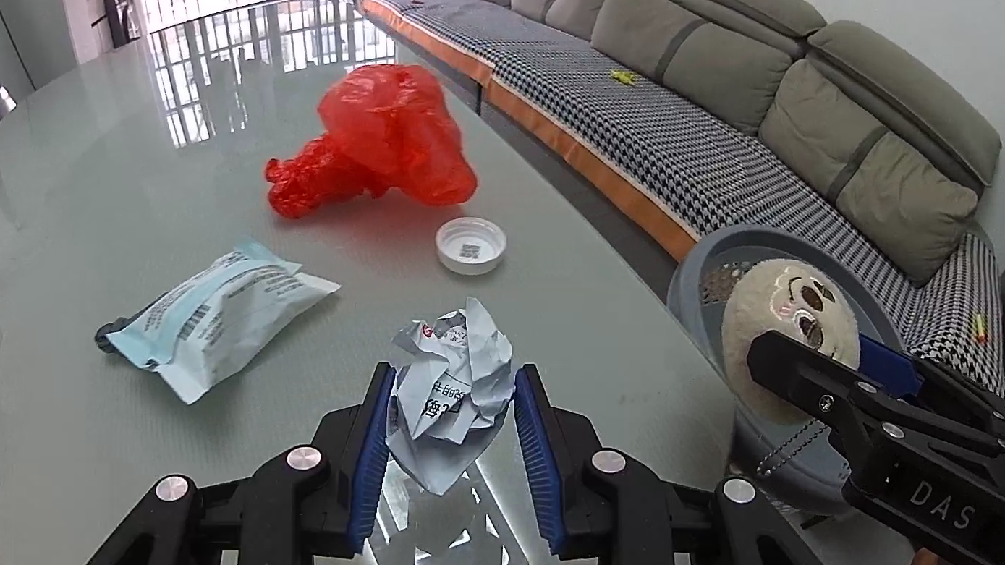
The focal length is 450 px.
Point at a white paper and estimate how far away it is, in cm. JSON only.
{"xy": [454, 392], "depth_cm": 10.8}
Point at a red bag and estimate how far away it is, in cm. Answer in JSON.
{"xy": [393, 134], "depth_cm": 22.8}
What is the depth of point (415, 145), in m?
0.237
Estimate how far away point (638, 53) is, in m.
1.381
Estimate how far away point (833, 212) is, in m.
0.883
